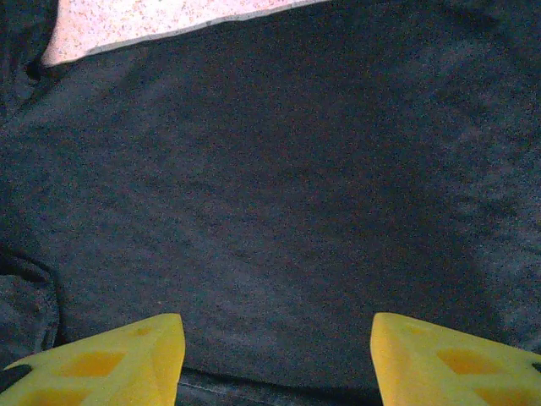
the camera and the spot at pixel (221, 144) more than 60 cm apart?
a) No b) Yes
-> a)
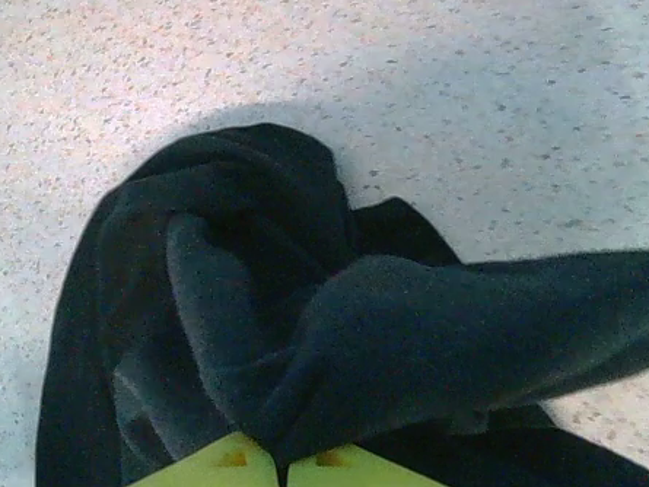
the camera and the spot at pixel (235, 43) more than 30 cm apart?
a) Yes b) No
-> a)
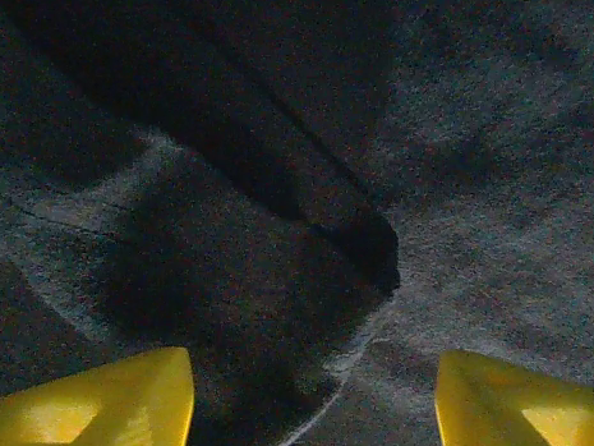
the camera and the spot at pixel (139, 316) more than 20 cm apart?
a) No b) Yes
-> a)
